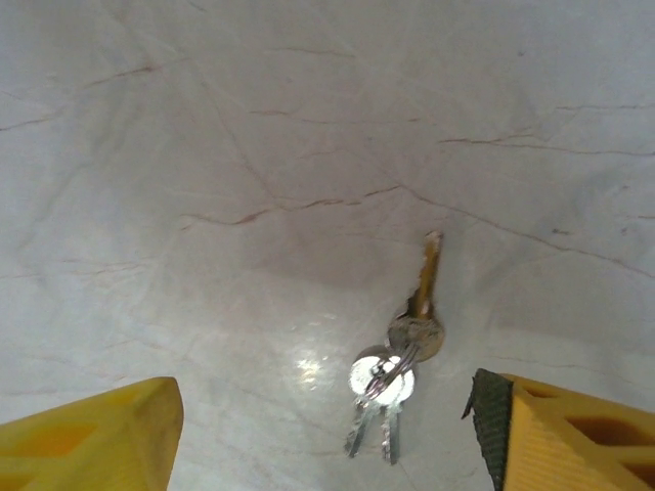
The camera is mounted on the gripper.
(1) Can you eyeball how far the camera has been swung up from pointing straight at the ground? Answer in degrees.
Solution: About 18°
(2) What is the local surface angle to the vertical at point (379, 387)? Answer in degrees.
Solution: About 84°
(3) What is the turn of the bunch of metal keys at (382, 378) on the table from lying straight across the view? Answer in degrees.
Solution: About 76°
